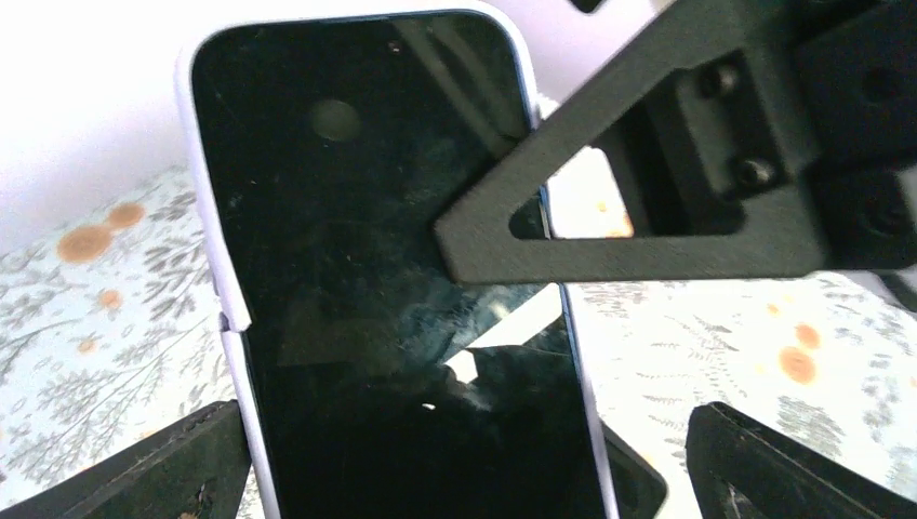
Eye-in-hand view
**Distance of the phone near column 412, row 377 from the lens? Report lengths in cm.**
About 10.0 centimeters.

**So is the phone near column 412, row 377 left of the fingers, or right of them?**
Left.

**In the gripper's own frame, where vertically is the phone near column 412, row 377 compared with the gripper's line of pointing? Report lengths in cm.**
Up: 0.6 centimeters.

